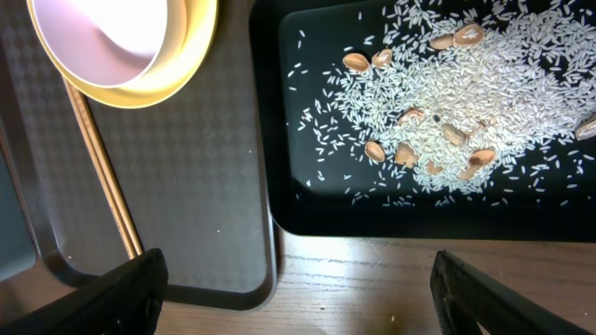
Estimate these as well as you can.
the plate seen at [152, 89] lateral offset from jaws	131 millimetres to the left.
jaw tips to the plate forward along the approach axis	203 millimetres.
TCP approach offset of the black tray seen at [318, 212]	157 millimetres.
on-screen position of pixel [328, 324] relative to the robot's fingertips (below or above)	Below.
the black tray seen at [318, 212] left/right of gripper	Right.
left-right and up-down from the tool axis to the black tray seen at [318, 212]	19 millimetres to the right, 79 millimetres down.
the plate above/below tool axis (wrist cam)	21 millimetres up.
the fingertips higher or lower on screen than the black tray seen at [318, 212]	Lower.
